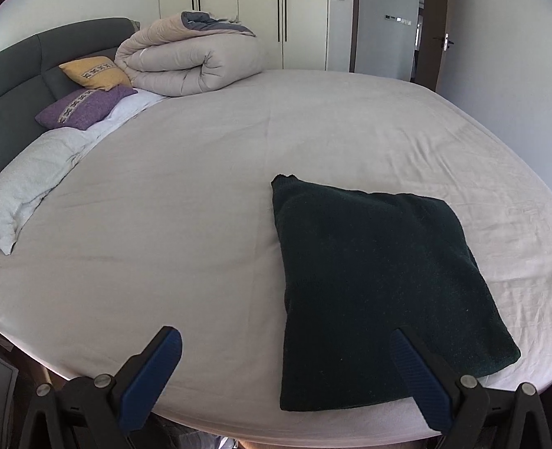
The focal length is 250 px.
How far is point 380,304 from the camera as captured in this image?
19.5 cm

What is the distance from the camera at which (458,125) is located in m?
0.682

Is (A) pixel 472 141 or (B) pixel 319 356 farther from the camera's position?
(A) pixel 472 141

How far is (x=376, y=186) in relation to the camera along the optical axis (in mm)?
386

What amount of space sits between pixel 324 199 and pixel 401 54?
4.188 metres

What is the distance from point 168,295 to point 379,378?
0.228 m

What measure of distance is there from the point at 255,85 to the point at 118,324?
110.5cm

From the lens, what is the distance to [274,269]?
0.274 meters

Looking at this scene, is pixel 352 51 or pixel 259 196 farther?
pixel 352 51

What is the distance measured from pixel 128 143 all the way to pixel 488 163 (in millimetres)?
1021

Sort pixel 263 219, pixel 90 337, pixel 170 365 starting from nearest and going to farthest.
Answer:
pixel 170 365 → pixel 90 337 → pixel 263 219

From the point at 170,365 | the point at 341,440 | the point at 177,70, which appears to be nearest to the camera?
the point at 170,365

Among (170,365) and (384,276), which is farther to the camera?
(384,276)

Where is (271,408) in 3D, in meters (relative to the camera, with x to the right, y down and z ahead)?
(-0.005, 0.149, 0.165)

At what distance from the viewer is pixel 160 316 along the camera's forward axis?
23.3 cm

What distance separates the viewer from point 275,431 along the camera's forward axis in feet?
0.505

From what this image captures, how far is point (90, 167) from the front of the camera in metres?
0.567

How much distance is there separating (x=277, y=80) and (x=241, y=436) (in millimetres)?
1292

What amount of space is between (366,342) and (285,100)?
80.4 centimetres

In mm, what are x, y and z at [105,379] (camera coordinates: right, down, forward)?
(-61, 52, 60)

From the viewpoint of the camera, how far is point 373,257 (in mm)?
231

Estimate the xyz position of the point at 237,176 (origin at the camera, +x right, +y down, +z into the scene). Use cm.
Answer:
(-6.8, -8.5, 42.9)

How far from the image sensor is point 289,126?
59.5 cm
